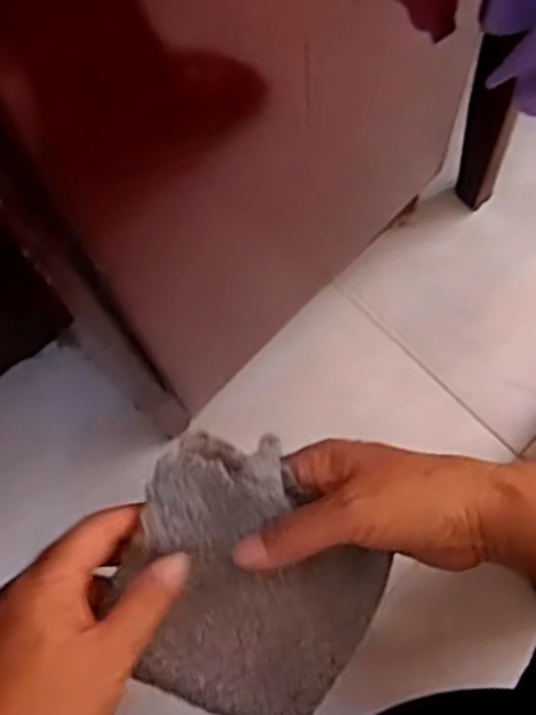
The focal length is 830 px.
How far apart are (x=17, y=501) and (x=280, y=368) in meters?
0.28

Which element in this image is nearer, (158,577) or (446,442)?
(158,577)

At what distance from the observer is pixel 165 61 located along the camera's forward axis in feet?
2.70

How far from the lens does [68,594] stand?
1.165ft

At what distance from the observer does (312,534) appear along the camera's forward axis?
0.38 meters

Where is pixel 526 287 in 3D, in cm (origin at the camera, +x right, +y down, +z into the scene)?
(26.3, -7.1, 83.6)

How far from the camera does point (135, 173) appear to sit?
0.83m

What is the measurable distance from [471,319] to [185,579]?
51.9 cm

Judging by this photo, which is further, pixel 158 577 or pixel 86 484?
pixel 86 484

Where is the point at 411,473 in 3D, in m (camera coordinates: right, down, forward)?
(0.064, 0.052, 0.364)

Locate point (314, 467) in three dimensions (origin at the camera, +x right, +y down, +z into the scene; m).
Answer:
(0.022, 0.053, 0.396)

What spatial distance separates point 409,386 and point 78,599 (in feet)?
1.66

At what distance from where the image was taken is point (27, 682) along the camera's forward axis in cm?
33.2

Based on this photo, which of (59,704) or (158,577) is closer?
(59,704)

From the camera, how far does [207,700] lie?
0.39 meters

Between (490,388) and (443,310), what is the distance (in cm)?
9.1

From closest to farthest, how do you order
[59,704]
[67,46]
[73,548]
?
[59,704]
[73,548]
[67,46]

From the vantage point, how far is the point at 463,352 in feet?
2.68

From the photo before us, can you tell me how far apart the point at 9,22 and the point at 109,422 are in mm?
351

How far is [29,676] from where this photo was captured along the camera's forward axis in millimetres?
333

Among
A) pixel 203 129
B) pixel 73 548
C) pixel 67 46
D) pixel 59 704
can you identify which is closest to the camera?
pixel 59 704

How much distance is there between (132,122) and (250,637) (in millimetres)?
571

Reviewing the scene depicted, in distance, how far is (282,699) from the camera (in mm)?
394
